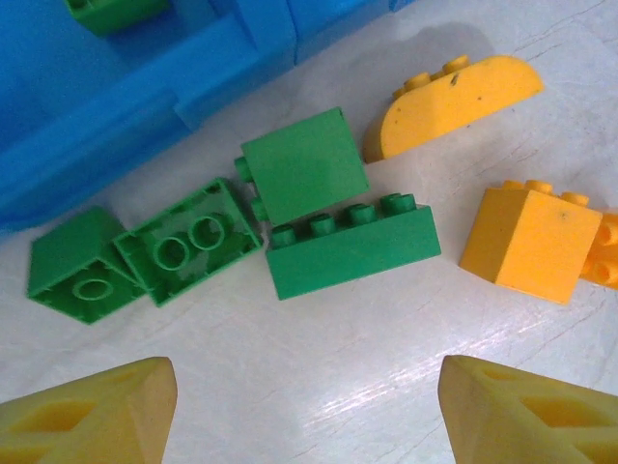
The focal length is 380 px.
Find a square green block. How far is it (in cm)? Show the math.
Position in the image: (303, 168)
Edges: (256, 186), (355, 148)
Span in pixels = sqrt((355 - 256)^2 + (186 - 148)^2) = 106 px
Physical span: about 3.8 cm
Depth = focal length * physical span / span in pixels = 380 * 3.8 / 106 = 13.6 cm
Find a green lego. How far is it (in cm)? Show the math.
Position in the image: (357, 246)
Edges: (270, 266), (433, 219)
Span in pixels = sqrt((433 - 270)^2 + (266 - 219)^2) = 170 px
Physical span: about 6.3 cm
Depth = focal length * physical span / span in pixels = 380 * 6.3 / 170 = 14.1 cm
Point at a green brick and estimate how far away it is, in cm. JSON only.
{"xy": [101, 16], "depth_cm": 13.9}
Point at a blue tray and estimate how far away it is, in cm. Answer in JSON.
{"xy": [93, 105], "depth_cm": 10.7}
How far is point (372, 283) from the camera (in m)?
0.17
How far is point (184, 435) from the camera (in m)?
0.18
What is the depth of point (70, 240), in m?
0.15
